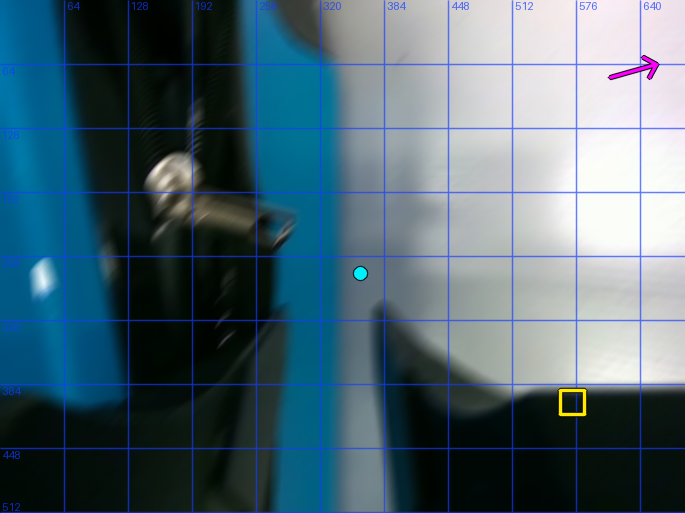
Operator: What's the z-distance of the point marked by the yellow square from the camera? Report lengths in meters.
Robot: Approximately 0.032 meters
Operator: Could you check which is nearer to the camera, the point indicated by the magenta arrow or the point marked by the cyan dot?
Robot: The point indicated by the magenta arrow
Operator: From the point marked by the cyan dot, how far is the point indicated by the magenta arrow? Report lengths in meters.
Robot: Approximately 0.165 meters
